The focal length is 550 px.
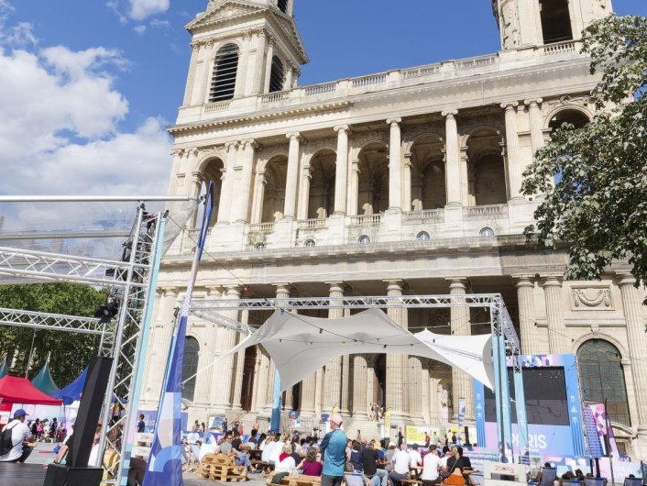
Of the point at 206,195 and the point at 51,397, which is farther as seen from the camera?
the point at 51,397

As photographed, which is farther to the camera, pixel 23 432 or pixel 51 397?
pixel 51 397

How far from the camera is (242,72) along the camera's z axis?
31.9 m

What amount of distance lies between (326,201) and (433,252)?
9.89 metres

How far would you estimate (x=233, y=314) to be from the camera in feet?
90.5

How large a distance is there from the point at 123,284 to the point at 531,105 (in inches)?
852

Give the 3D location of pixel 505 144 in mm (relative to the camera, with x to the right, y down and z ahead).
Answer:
(8511, -4676, 25552)

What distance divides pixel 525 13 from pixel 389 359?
18.6 metres

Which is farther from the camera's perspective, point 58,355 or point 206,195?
point 58,355

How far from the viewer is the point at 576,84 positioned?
24.2 m

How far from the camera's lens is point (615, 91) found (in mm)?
10234

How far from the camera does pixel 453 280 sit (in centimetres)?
2274

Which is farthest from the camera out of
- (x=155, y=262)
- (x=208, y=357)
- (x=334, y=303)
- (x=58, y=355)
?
(x=58, y=355)

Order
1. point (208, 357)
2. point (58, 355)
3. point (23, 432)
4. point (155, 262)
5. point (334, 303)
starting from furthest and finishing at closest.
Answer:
point (58, 355) → point (208, 357) → point (334, 303) → point (23, 432) → point (155, 262)

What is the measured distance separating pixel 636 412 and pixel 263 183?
1991 centimetres

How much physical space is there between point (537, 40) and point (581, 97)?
14.1 ft

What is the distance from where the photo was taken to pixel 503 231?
23.4 meters

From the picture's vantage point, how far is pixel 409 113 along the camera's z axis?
88.5 feet

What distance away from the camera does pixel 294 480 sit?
10.8m

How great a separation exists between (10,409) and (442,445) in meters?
23.0

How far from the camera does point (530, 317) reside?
71.5ft

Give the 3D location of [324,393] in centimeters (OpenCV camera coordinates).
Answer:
(4, 641, 2444)

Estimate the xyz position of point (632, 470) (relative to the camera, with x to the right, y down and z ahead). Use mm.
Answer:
(9210, 6707, 17282)
